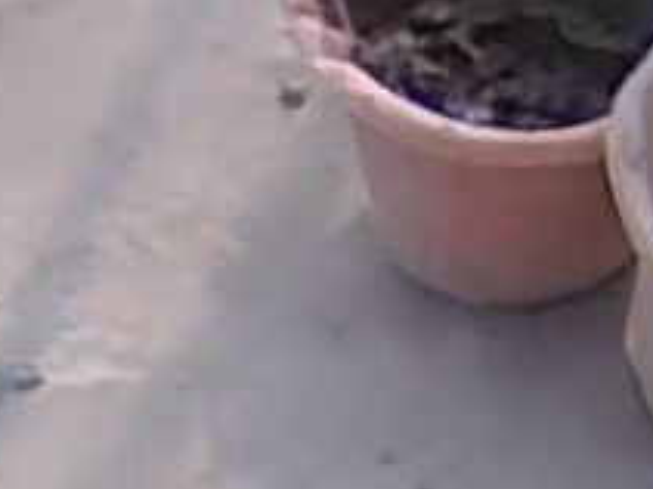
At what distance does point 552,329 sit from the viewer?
4.603 feet

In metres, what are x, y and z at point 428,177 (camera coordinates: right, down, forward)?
(0.062, -0.040, 1.263)

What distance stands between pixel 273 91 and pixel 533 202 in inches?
14.89

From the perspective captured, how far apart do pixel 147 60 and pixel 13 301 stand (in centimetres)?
27.8

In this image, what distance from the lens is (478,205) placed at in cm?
129.1

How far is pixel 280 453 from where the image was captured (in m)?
1.337

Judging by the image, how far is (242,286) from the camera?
1.458m

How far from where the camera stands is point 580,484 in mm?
1298

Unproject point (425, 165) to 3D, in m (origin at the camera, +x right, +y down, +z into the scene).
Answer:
(0.060, -0.048, 1.253)

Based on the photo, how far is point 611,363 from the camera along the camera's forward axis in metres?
1.384

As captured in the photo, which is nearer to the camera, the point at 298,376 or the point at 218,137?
the point at 298,376

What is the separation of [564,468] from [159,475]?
10.24 inches

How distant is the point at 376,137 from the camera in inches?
48.40

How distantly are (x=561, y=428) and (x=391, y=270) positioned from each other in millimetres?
180

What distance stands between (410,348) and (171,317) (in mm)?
175

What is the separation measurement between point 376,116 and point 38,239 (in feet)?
1.239

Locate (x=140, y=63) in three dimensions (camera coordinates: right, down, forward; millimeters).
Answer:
(-148, -144, 1653)

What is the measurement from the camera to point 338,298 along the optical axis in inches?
56.26

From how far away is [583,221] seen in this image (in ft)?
4.324

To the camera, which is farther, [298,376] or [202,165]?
[202,165]
